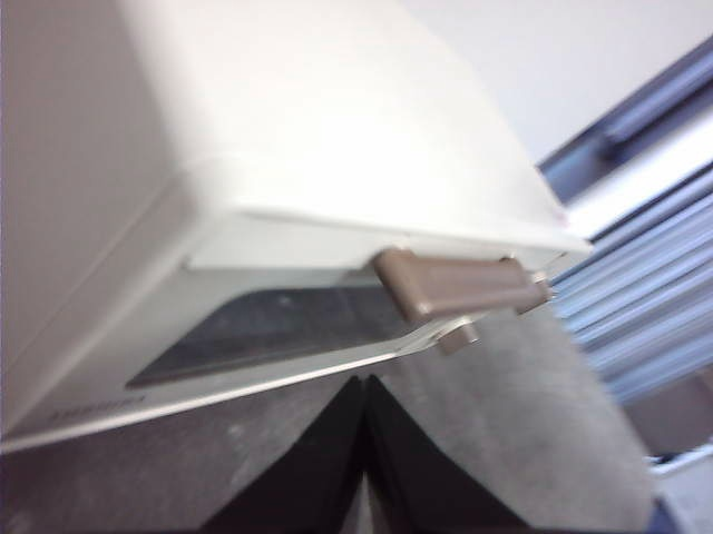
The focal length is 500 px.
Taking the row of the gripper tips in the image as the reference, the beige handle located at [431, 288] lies above it.
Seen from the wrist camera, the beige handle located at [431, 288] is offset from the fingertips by 2.3 cm to the right.
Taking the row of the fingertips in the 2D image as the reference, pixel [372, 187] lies above it.
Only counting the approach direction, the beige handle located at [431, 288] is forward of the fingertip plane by 6.3 cm.
